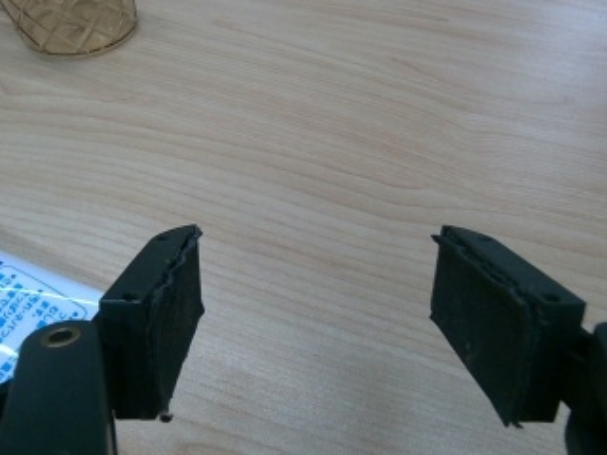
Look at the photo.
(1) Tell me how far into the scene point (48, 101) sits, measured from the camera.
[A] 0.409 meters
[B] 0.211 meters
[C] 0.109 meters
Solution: B
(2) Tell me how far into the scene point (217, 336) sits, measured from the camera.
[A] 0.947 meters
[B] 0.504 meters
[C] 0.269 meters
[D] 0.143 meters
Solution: D
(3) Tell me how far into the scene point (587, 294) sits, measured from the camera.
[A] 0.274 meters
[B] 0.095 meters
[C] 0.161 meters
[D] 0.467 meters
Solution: C
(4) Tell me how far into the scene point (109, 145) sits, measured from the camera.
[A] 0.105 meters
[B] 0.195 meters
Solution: B
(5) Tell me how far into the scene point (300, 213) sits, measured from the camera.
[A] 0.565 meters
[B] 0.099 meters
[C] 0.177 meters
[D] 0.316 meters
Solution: C
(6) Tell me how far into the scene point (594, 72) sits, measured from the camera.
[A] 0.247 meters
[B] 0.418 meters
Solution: A
